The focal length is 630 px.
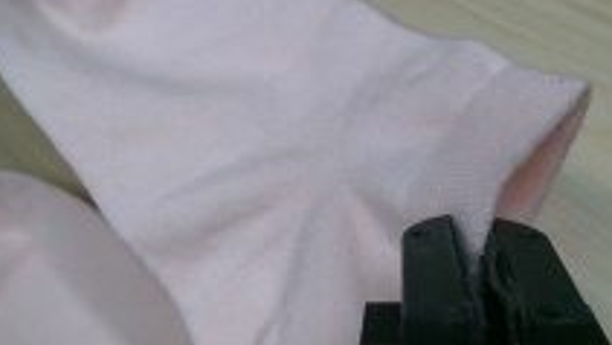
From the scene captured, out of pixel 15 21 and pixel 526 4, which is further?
pixel 526 4

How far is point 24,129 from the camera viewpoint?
0.26 meters

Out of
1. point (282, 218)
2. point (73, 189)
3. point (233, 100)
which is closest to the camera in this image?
point (282, 218)

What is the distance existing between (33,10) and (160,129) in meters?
0.05

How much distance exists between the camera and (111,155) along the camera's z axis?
0.564 ft

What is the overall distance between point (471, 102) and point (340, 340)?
0.159 feet

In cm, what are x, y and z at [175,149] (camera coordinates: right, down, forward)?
(-3.1, -0.5, 16.5)

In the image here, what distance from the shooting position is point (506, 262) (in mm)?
86

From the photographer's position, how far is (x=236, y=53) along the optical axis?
17.1cm

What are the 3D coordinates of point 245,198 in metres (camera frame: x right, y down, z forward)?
(-0.013, 0.006, 0.148)

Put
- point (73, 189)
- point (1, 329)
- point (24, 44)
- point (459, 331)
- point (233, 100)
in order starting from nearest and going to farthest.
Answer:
1. point (459, 331)
2. point (233, 100)
3. point (24, 44)
4. point (1, 329)
5. point (73, 189)

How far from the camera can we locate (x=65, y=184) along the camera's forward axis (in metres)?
0.24

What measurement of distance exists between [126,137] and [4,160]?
0.10m

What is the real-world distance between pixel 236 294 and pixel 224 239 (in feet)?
0.04

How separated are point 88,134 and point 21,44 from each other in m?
0.03

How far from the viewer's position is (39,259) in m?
0.22

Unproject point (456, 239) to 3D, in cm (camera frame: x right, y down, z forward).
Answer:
(2.4, 1.0, 9.6)

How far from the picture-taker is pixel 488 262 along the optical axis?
0.09m

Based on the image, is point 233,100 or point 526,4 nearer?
point 233,100

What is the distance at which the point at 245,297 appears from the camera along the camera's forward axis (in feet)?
0.46

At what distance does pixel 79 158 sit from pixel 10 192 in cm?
7.1

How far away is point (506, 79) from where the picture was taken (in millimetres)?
111

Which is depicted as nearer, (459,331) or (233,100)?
(459,331)
